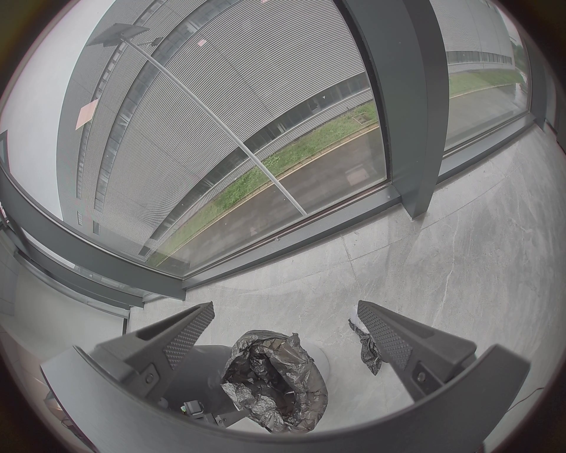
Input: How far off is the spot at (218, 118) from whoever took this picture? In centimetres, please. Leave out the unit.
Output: 28.7
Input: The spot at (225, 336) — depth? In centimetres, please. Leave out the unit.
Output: 65.3
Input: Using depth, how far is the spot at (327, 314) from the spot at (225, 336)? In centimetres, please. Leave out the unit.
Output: 54.4
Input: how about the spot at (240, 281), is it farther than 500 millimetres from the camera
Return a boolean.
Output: true
